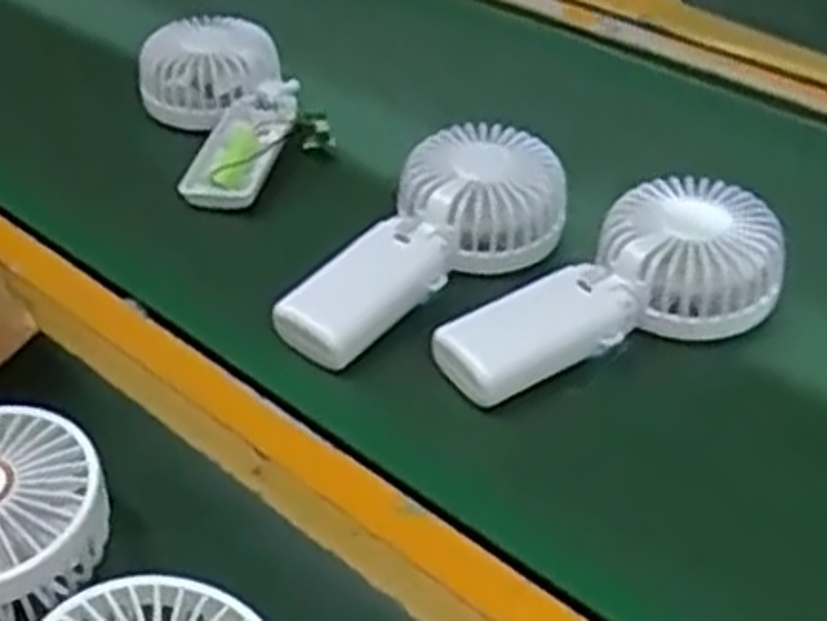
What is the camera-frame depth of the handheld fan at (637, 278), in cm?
53.1
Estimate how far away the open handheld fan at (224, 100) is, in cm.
67.1
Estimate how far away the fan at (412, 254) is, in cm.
55.2
